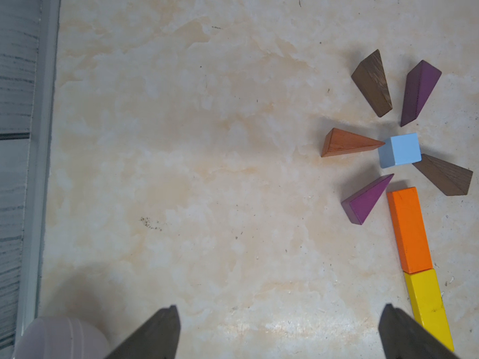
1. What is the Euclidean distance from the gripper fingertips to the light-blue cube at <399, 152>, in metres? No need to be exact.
0.22 metres.
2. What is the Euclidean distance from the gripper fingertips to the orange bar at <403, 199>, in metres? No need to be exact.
0.22 metres.
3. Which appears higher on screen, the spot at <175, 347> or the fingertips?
The fingertips.
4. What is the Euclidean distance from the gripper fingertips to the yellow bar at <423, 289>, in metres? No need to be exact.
0.24 metres.
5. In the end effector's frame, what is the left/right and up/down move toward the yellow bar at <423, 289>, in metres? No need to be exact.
0.17 metres to the right; 0.12 metres down.
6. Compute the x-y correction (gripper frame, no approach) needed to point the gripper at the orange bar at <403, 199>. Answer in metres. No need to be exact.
0.15 metres to the right; 0.04 metres down.
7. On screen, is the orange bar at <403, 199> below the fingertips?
No.
